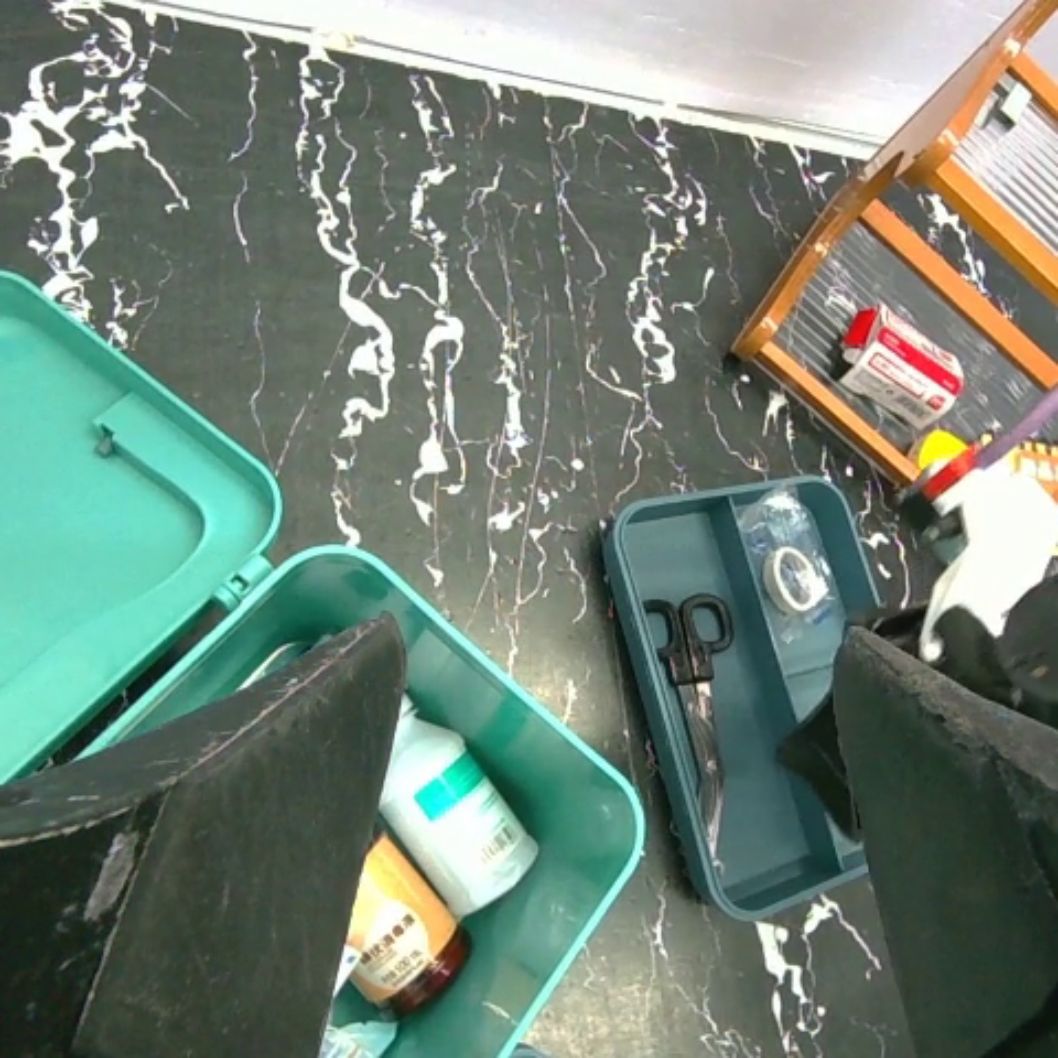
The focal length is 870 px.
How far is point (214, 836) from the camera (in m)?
0.083
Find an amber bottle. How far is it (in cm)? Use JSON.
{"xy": [400, 926], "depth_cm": 33.0}
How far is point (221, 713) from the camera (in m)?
0.101
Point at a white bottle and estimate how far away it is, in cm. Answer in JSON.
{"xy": [463, 805], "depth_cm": 35.3}
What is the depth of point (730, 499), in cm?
48.3
